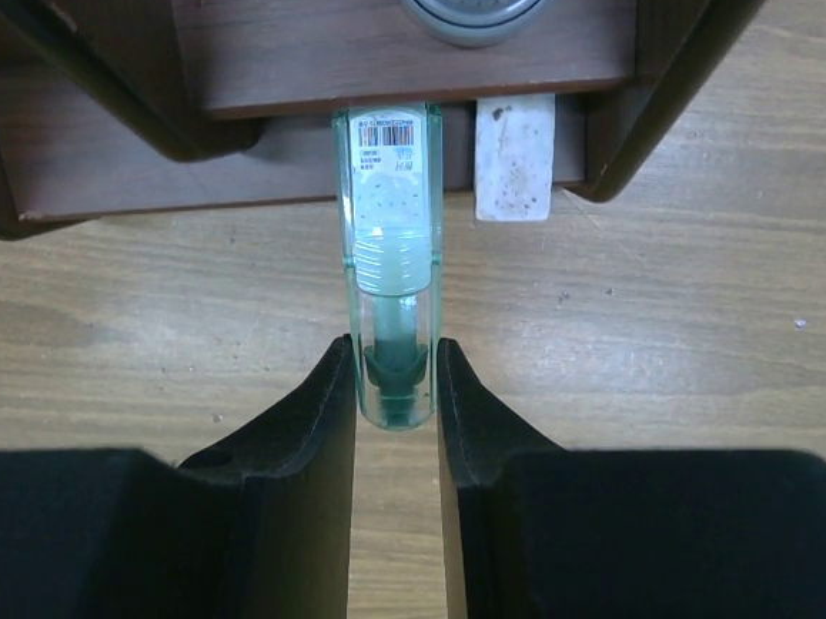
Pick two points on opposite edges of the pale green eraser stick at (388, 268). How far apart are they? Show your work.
Physical size ≈ 2.4 cm
Endpoints: (344, 271), (441, 265)
Size in the image = √((441 - 344)² + (271 - 265)²) = 97 px
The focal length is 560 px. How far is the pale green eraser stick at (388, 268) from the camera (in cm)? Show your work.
Depth = focal length × physical size / size in the image = 560 × 2.4 / 97 = 13.9 cm
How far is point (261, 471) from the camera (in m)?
0.070
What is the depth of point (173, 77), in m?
0.111
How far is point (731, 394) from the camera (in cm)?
22.1
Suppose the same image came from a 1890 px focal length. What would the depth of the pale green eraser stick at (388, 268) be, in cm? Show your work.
Depth = focal length × physical size / size in the image = 1890 × 2.4 / 97 = 46.8 cm
